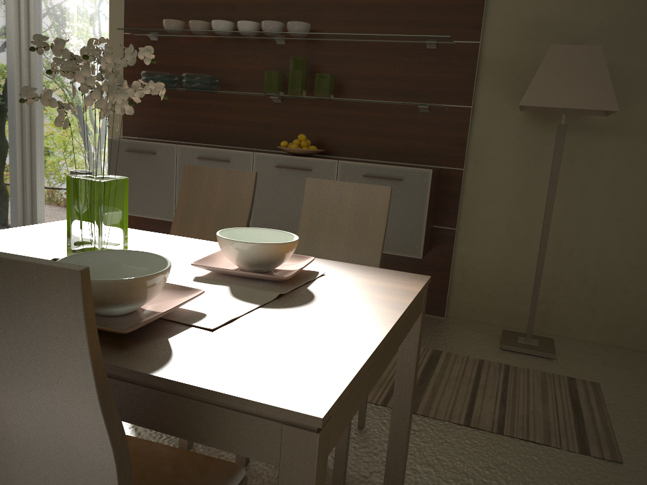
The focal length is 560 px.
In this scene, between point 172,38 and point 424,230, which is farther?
point 172,38

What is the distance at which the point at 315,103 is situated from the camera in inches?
158

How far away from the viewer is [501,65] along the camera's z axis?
11.8 feet

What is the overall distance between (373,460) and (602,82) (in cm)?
228

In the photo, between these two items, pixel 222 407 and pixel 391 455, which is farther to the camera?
pixel 391 455

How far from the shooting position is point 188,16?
424cm

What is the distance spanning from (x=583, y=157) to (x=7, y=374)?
3.51 meters

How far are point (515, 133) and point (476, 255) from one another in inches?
33.2

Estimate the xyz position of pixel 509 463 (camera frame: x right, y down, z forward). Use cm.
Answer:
(72, 86, 218)

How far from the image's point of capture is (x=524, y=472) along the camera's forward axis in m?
2.13

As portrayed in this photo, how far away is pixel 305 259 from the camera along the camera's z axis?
169 cm

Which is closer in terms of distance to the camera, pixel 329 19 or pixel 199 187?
pixel 199 187

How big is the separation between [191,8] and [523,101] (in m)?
2.58

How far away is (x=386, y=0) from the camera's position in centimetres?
373

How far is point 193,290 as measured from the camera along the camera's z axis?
127cm

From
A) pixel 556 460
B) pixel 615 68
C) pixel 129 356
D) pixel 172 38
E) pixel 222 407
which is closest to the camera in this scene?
pixel 222 407

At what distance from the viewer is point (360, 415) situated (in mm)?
2331

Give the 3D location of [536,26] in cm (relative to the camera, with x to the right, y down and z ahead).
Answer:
(133, -135, 349)

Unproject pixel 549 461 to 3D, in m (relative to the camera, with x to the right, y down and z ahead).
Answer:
(0.89, 0.87, 2.21)

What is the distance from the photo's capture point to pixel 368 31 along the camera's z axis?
380 centimetres

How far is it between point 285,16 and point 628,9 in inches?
86.2

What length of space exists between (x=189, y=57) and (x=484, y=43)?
2.17 meters

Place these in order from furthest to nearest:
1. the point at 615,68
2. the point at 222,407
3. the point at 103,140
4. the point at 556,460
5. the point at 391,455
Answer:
the point at 103,140, the point at 615,68, the point at 556,460, the point at 391,455, the point at 222,407
